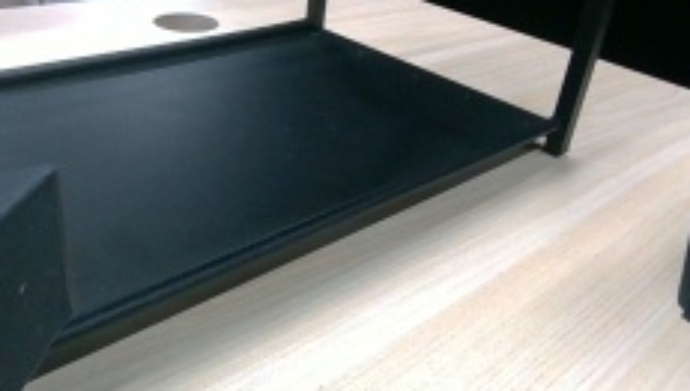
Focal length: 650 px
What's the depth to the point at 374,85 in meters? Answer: 0.410
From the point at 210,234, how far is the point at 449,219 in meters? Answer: 0.109
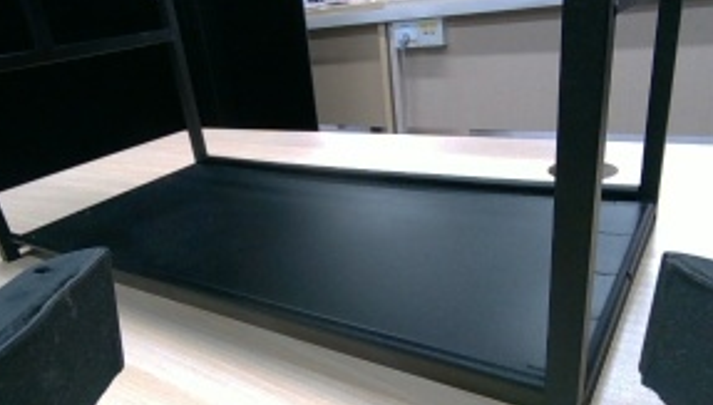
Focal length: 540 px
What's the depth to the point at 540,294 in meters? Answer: 0.267
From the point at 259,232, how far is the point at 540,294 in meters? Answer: 0.196
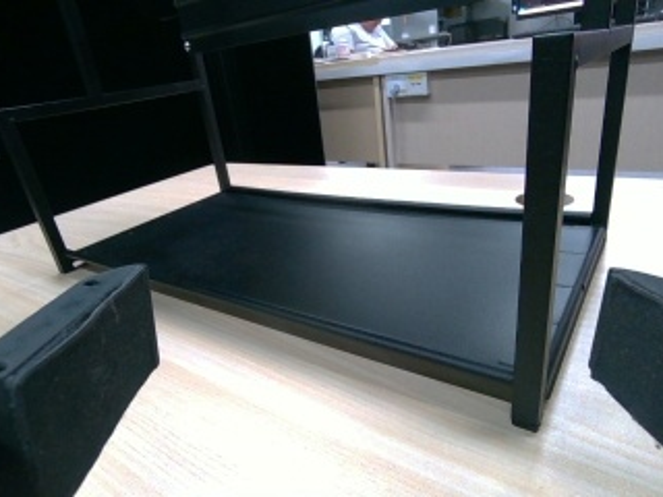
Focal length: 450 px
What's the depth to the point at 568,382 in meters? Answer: 0.211
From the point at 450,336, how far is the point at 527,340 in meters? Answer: 0.066
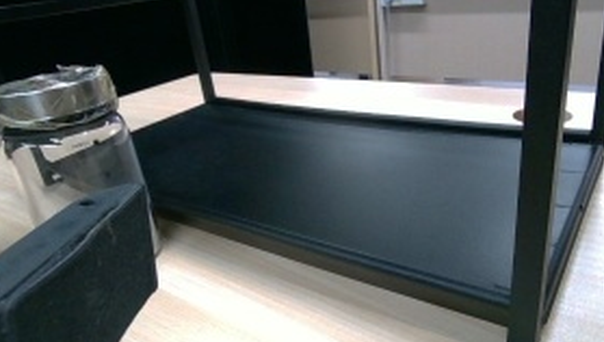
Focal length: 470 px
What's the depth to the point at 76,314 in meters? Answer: 0.070
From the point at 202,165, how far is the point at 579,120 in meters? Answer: 0.337
